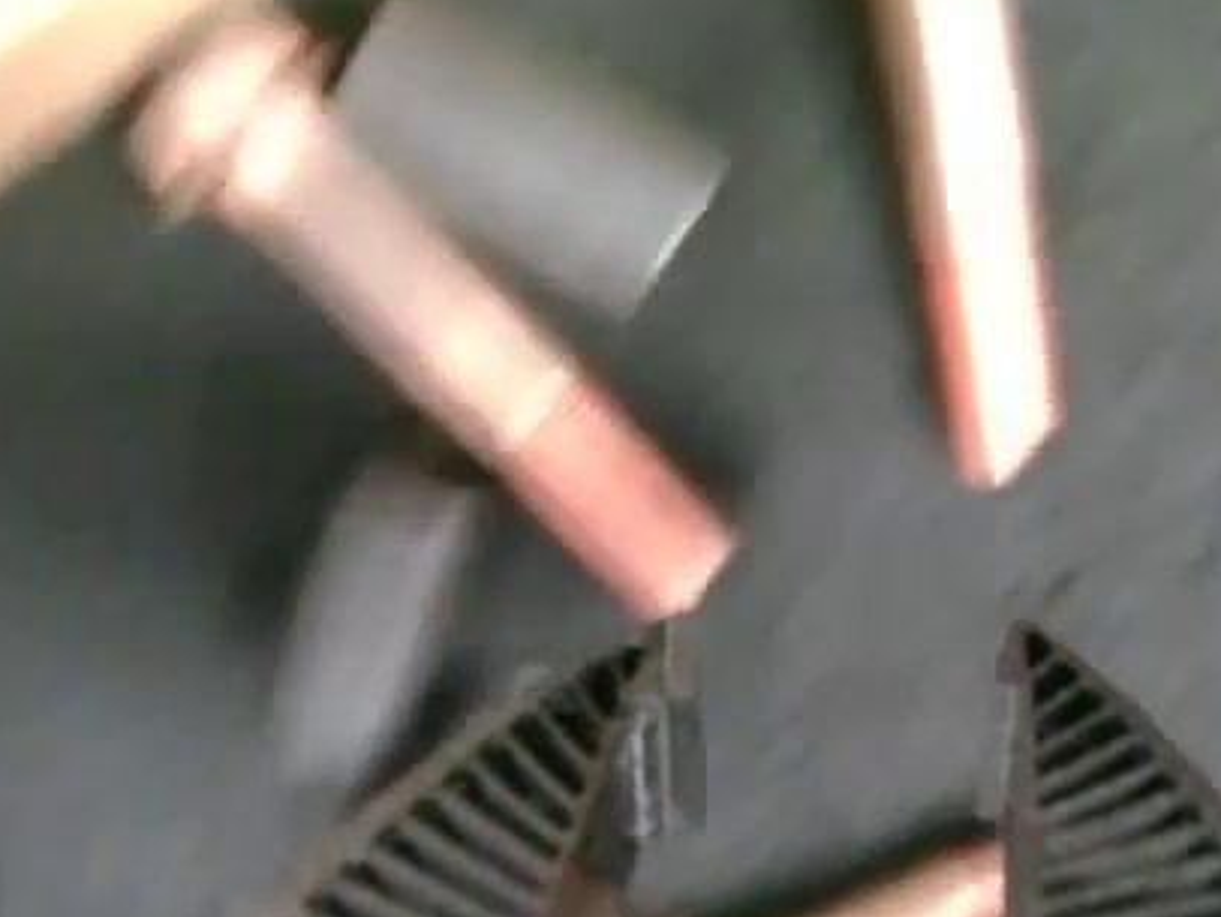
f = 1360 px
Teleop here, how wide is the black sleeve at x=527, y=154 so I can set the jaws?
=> approx. 1.9 cm
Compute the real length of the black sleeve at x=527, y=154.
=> approx. 3.4 cm
